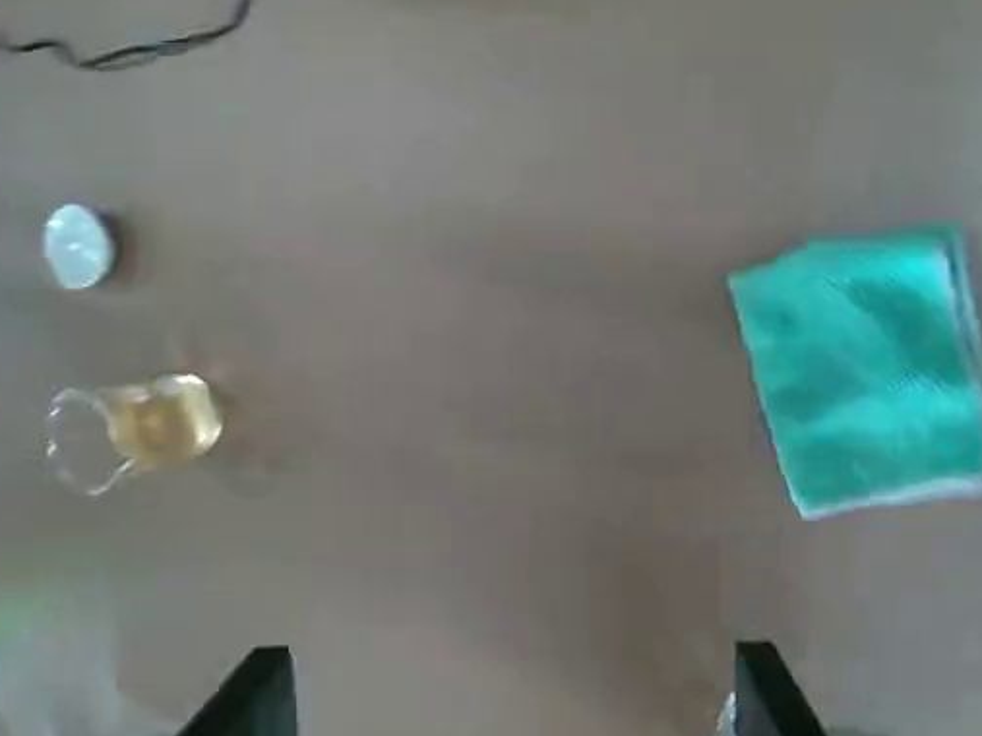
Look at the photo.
- How far does the green cloth seen at column 859, row 328 sit to either side of the jaws in cm? Reply in plain English.
- 16.3 centimeters right to line up with the green cloth seen at column 859, row 328.
- Please estimate how far the green cloth seen at column 859, row 328 lies ahead of the gripper tips along its pointing axis. (Unit: cm) Use a full sentence.
- The green cloth seen at column 859, row 328 is 24.5 centimeters ahead.
- Please tell me how far I should go up or down in the end effector's frame to center on the green cloth seen at column 859, row 328. (Unit: cm) Tell me briefly.
- Shift 5.6 centimeters up to line up.
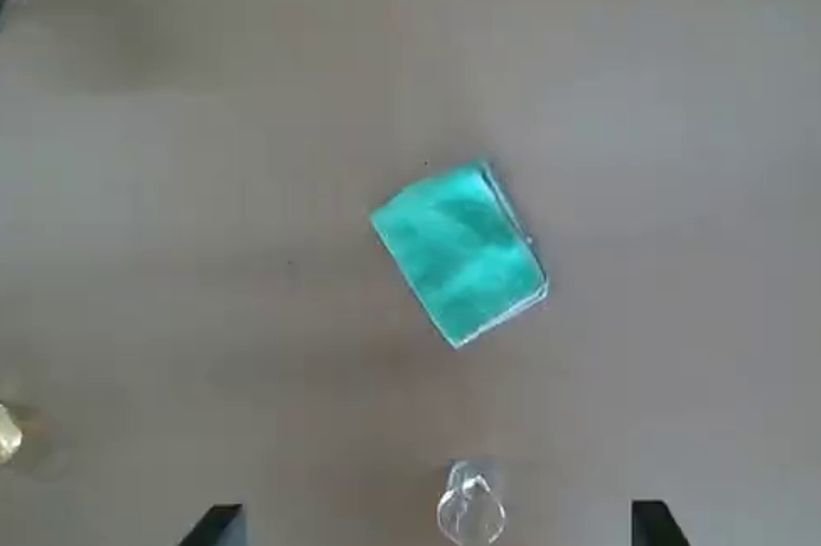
- Please estimate how far the green cloth seen at column 454, row 236 lies ahead of the gripper tips along its pointing axis. (Unit: cm) Use a full sentence.
- The green cloth seen at column 454, row 236 is 43.9 centimeters ahead.
- Please tell me how far I should go up or down in the end effector's frame to center on the green cloth seen at column 454, row 236. (Unit: cm) Tell me briefly.
- Shift 4.1 centimeters up to line up.
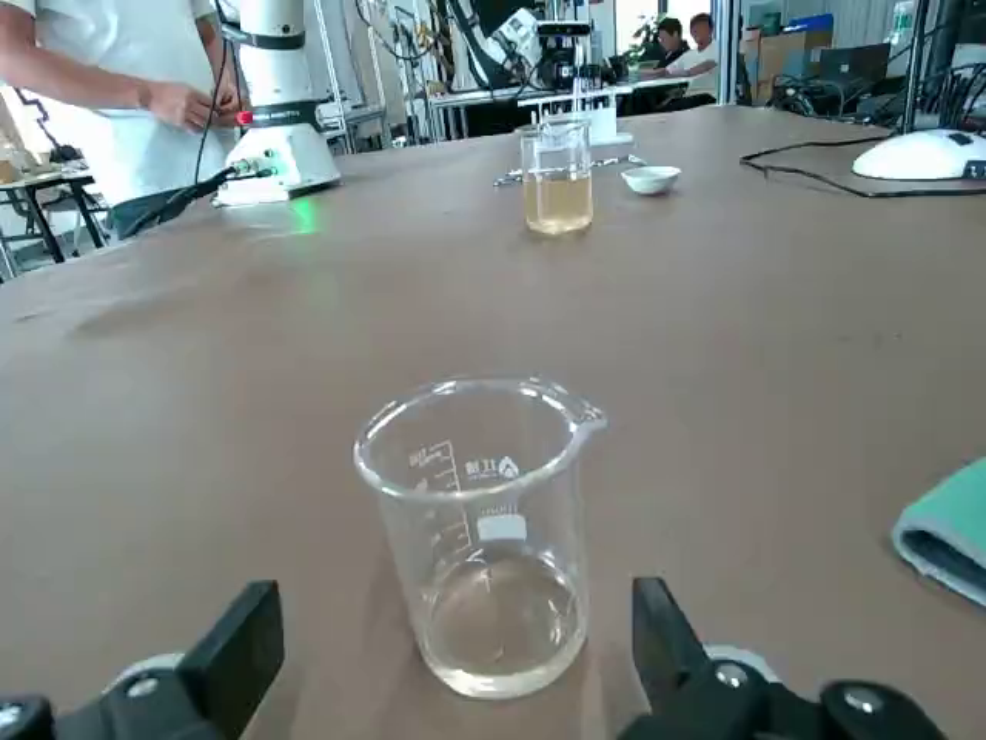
- Please estimate how far the green cloth seen at column 940, row 532 lies ahead of the gripper tips along its pointing axis. (Unit: cm) Use a full sentence.
- The green cloth seen at column 940, row 532 is 2.3 centimeters ahead.
- Please tell me how far I should go up or down in the end effector's frame to center on the green cloth seen at column 940, row 532. (Unit: cm) Tell me briefly.
- Shift 0.4 centimeters up to line up.
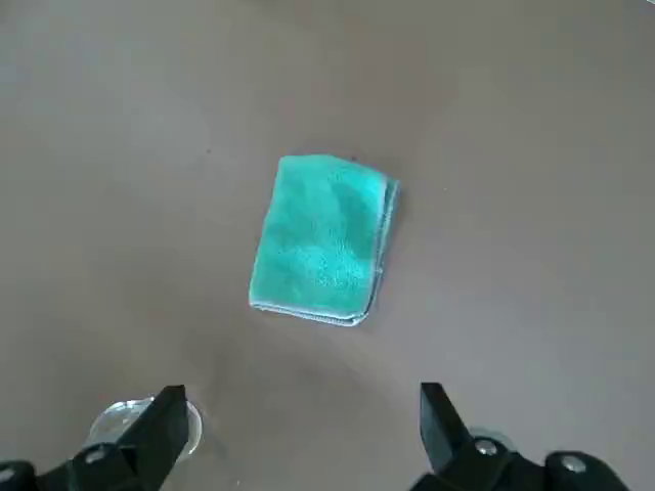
- Please estimate how far the green cloth seen at column 317, row 270 lies ahead of the gripper tips along its pointing axis. (Unit: cm) Use a full sentence.
- The green cloth seen at column 317, row 270 is 20.2 centimeters ahead.
- Please tell me how far I should go up or down in the end effector's frame to center on the green cloth seen at column 317, row 270. (Unit: cm) Tell me briefly.
- Shift 1.1 centimeters up to line up.
